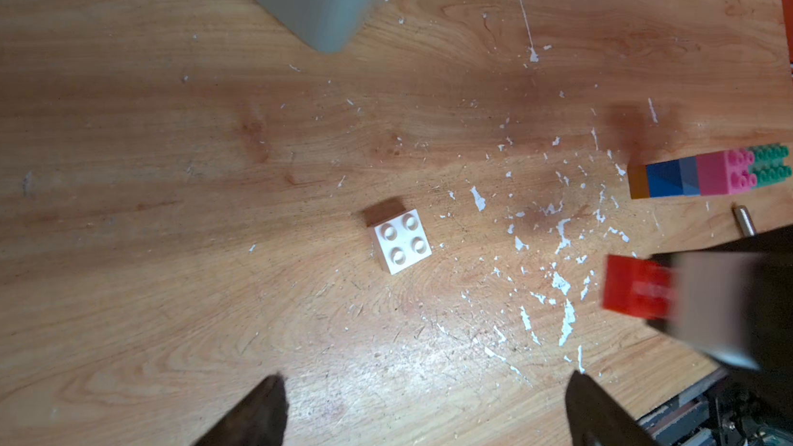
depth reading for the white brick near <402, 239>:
21.5 cm
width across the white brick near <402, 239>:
3.4 cm
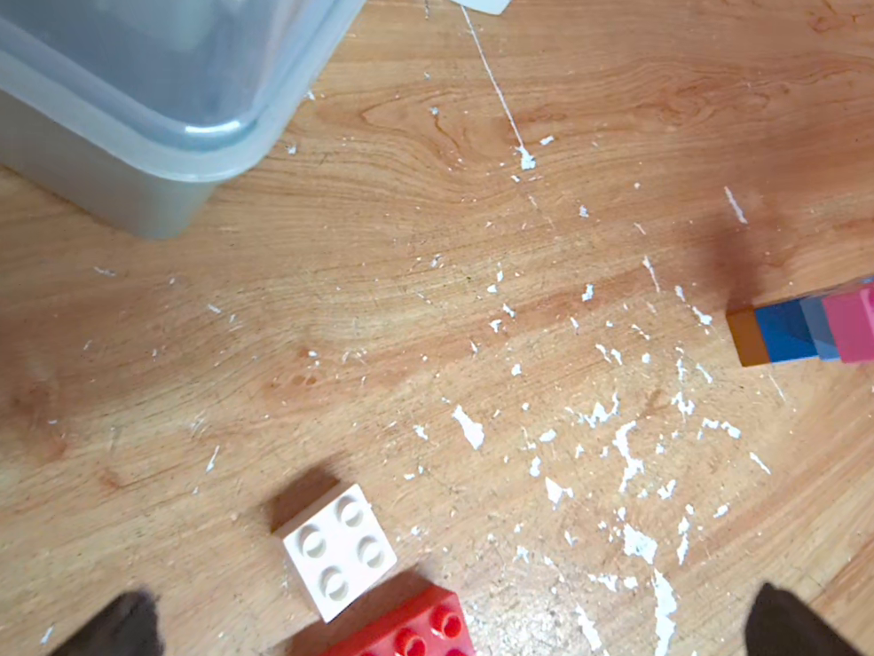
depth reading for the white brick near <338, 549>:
21.6 cm
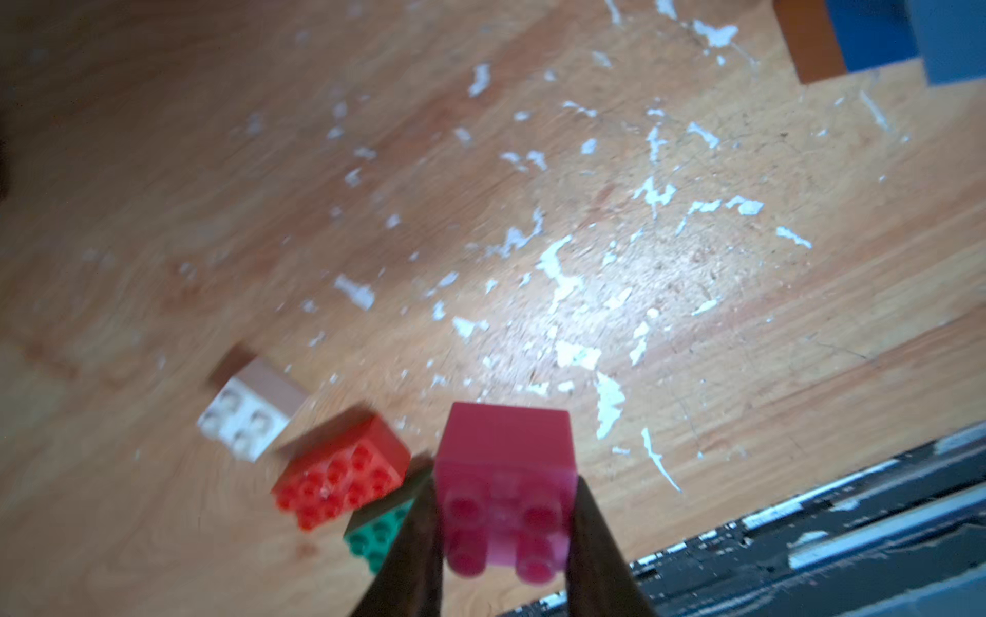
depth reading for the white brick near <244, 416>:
16.2 cm
